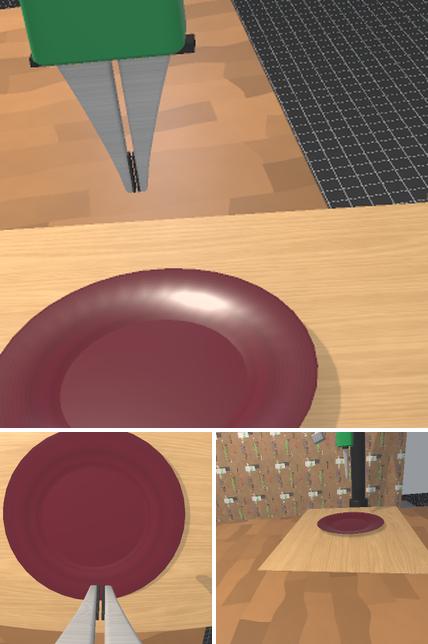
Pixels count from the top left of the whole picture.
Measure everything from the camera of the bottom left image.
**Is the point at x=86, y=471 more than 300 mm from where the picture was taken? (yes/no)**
No.

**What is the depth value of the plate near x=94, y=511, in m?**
Roughly 0.272 m.

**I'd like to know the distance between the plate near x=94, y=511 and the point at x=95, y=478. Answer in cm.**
approx 4.1 cm

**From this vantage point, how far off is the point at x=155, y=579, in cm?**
I'd say 31.6 cm.

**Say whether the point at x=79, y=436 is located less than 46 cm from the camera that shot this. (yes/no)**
Yes.

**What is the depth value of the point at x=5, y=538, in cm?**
I'd estimate 28.6 cm.

